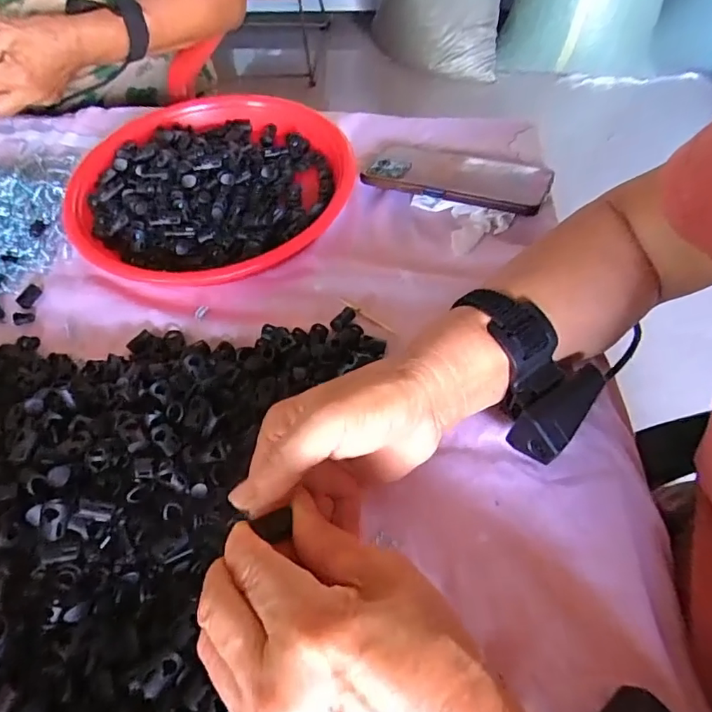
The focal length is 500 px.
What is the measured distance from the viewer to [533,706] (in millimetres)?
251

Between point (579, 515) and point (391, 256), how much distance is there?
9.26 inches

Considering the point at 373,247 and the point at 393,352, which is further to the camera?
the point at 373,247

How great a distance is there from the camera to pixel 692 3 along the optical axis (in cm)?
131.7

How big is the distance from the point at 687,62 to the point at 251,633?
72.20 inches

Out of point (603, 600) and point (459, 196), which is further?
point (459, 196)

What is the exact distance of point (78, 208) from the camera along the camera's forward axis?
0.430 metres

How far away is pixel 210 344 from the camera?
37.4cm

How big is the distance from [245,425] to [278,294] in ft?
0.407

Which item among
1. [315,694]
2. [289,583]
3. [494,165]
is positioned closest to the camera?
[315,694]

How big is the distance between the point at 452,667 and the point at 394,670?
0.024 meters

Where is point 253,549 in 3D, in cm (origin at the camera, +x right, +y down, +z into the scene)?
(-4.2, 7.9, 20.7)

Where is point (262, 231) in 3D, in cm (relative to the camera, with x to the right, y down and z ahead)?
(-7.8, -10.4, 41.7)

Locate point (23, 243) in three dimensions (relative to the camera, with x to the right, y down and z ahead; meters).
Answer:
(-0.292, -0.099, 0.436)

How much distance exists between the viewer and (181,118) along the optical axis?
1.702 ft

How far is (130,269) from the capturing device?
399 mm

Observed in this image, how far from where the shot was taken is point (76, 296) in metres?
0.410

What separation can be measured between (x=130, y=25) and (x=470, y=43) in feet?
3.869

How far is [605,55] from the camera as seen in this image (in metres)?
1.382

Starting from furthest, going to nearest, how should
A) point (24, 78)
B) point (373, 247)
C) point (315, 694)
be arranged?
1. point (24, 78)
2. point (373, 247)
3. point (315, 694)

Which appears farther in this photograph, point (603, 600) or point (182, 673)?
point (603, 600)

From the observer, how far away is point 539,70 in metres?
1.466

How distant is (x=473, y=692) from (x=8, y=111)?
678 millimetres
